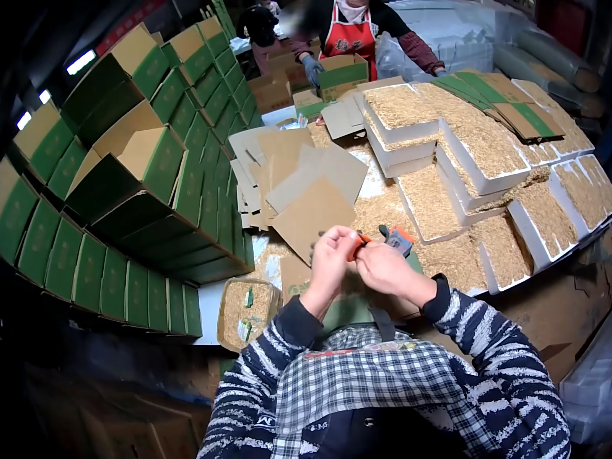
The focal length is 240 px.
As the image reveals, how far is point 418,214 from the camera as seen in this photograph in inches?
26.41

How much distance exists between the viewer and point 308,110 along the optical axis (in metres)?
1.072

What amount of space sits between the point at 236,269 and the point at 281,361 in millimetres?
474

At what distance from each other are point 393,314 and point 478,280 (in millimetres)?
310

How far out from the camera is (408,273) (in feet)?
1.205

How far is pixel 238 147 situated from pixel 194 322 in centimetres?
66.4

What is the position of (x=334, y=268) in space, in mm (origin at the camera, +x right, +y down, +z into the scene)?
(44, 60, 361)

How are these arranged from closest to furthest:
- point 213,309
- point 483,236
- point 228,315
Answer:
point 483,236, point 228,315, point 213,309

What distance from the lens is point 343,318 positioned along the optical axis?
0.643 m

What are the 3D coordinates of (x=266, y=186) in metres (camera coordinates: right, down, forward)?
(-0.126, -0.134, 0.726)

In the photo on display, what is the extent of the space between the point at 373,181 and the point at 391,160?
18.2 centimetres

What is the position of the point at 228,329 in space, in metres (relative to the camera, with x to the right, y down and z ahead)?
(-0.260, 0.321, 0.690)

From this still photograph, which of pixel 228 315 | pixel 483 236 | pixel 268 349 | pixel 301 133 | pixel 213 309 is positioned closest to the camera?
pixel 268 349

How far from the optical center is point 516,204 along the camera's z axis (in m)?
0.463

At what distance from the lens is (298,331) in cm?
35.7

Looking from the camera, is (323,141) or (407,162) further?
(323,141)

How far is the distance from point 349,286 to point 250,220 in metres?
0.379

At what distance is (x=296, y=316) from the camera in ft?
1.191

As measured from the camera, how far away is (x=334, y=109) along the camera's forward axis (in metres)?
0.905

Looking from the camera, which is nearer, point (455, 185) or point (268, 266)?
point (455, 185)

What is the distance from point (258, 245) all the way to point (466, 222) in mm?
718

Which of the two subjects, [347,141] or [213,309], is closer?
[213,309]

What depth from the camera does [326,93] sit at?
1.020 m
